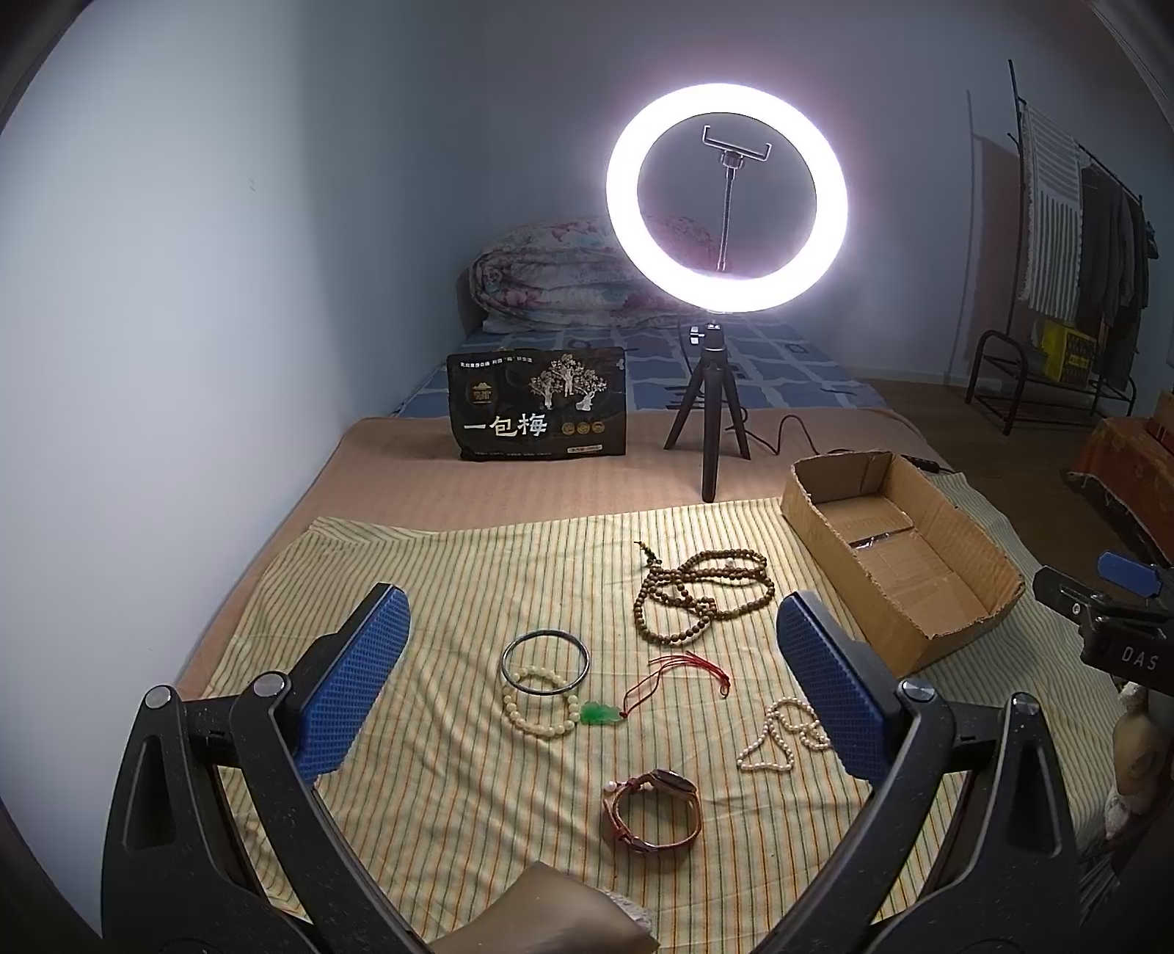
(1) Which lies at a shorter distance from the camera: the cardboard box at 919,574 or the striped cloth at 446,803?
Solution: The striped cloth.
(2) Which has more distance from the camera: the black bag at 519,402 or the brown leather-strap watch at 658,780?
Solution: The black bag.
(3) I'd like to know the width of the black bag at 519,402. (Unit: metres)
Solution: 0.146 metres.
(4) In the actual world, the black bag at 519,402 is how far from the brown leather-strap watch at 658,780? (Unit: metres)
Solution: 0.475 metres.
